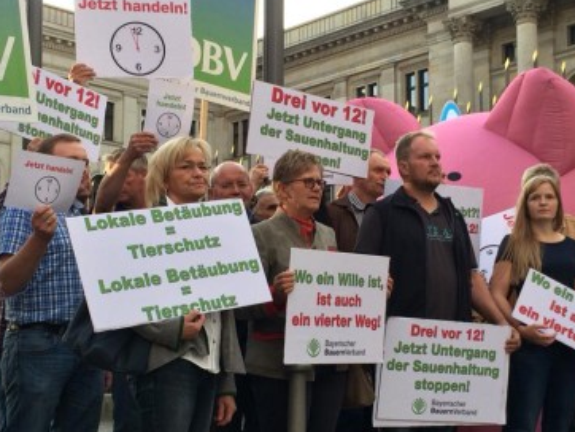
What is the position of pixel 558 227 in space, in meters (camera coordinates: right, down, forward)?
(1.54, 0.07, 5.60)

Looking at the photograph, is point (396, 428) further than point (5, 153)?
No

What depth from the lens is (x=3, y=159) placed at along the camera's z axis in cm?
5092

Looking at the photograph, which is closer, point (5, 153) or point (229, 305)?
point (229, 305)

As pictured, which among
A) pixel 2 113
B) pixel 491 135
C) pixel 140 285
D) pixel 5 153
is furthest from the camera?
pixel 5 153

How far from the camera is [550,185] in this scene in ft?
17.7

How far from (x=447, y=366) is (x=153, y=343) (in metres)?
1.59

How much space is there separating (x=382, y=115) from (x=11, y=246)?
4.57 metres

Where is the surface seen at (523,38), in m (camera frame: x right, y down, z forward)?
(10.26, -7.69, 43.09)

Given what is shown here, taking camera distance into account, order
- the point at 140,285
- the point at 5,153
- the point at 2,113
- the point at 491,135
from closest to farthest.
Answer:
the point at 140,285
the point at 2,113
the point at 491,135
the point at 5,153

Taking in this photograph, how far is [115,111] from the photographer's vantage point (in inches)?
2120

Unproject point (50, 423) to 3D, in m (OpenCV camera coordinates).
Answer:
(-1.02, 0.89, 4.29)

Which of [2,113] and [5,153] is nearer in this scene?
[2,113]

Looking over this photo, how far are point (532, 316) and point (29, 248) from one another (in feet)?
8.41

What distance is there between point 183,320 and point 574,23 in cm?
4286

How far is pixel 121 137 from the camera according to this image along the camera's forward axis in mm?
53641

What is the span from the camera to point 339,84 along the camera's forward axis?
172ft

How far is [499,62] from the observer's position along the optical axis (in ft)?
151

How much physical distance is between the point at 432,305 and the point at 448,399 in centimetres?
45

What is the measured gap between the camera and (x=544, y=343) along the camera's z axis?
5.05 meters

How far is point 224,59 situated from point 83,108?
129 centimetres

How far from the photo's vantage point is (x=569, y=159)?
714cm

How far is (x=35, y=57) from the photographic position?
8660mm
